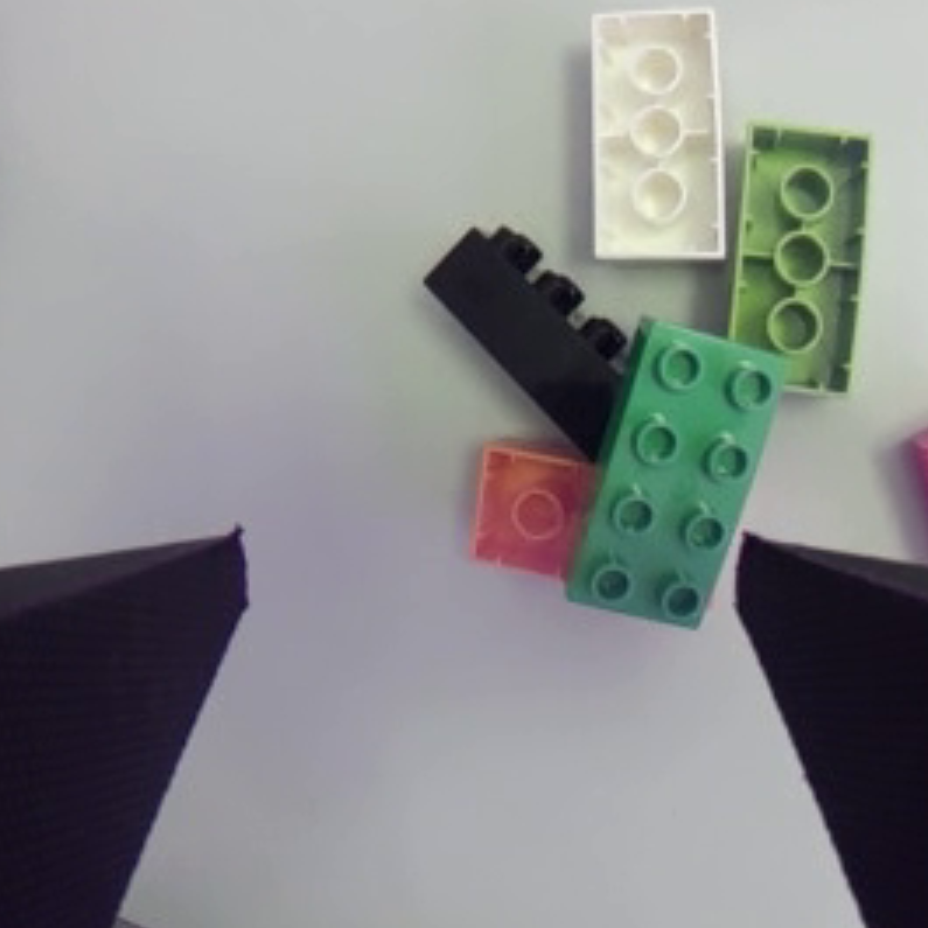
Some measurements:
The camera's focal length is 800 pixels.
Determine the physical width of the white brick at (x=660, y=120).
roughly 32 mm
How far would I have to move to get from the large green brick at (x=681, y=474) to the light green brick at (x=803, y=253) in a straight line?
roughly 64 mm
How much distance separates the camera from the large green brick at (x=681, y=474)?
roughly 162 mm
Not the pixel distance, the real one: how far is the orange brick at (x=534, y=502) from the long black brick at (x=530, y=334)?
roughly 44 mm
